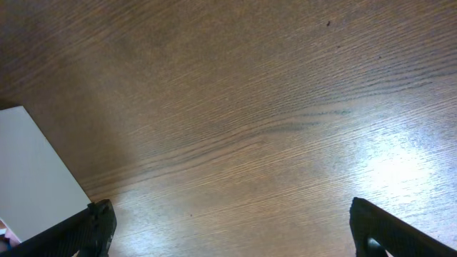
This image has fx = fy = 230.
Input: How much further along its pointing direction must the tool tip go to reach the level of the container at (28, 171)? Tell me briefly.
Output: 15 cm or so.
